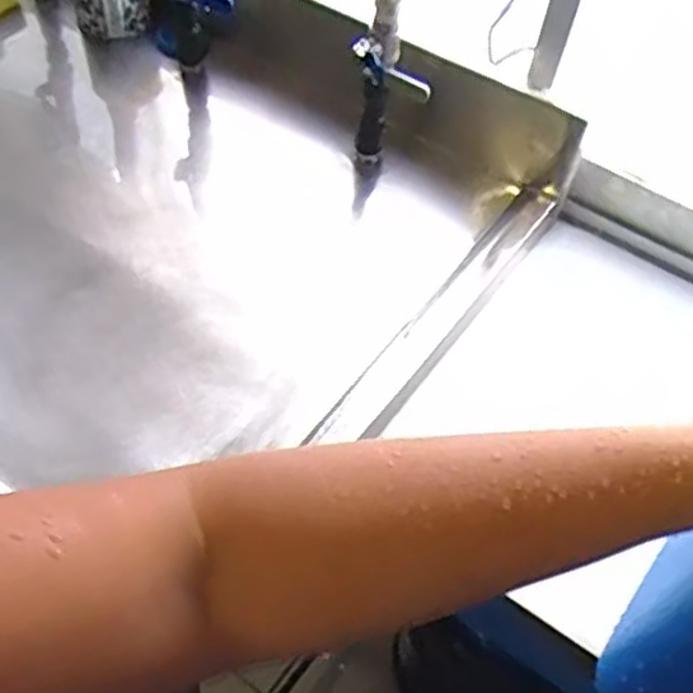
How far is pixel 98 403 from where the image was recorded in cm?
62.2

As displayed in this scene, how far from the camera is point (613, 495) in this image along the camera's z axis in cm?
29.2

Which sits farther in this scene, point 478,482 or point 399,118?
point 399,118

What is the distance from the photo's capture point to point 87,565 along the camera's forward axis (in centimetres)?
24.6

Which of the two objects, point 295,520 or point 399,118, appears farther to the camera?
point 399,118

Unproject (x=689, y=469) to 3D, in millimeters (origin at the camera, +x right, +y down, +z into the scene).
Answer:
(124, 45, 291)

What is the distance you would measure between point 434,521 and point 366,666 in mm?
1043

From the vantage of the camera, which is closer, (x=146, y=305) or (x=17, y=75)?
(x=146, y=305)

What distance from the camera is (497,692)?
1119mm

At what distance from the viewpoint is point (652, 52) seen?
0.731 meters

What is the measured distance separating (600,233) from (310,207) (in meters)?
0.302

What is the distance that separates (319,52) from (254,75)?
10.2 cm

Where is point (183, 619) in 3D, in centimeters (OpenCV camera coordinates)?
(-5.6, 9.4, 27.0)

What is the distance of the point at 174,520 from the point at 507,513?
12.0 cm

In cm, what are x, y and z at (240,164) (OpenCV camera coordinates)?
(-11.1, -18.9, 83.7)

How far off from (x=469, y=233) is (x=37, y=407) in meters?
0.453

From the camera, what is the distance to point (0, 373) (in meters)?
0.611

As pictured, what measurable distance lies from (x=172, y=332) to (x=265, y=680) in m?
0.637

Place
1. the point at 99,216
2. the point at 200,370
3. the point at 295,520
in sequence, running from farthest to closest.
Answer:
the point at 99,216
the point at 200,370
the point at 295,520

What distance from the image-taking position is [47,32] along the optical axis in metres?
0.874

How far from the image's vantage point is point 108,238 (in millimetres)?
716

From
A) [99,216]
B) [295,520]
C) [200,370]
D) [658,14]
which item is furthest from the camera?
[99,216]

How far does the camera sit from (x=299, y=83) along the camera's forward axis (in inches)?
41.84
